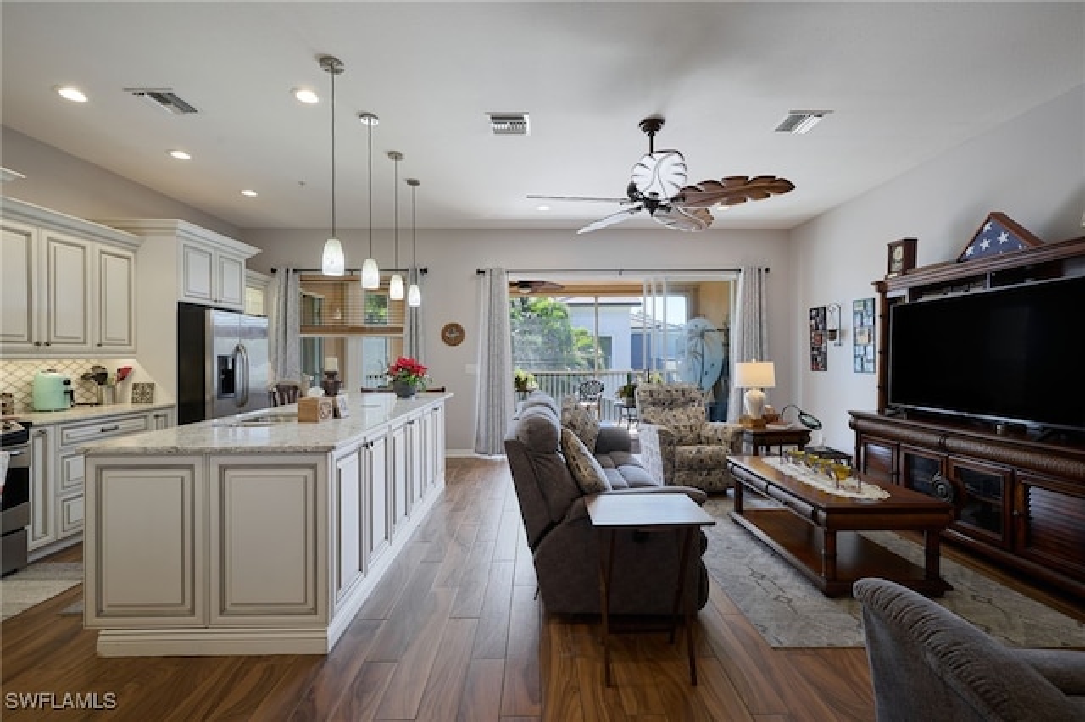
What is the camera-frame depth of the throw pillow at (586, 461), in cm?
261.4
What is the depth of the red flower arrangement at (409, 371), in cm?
451.2
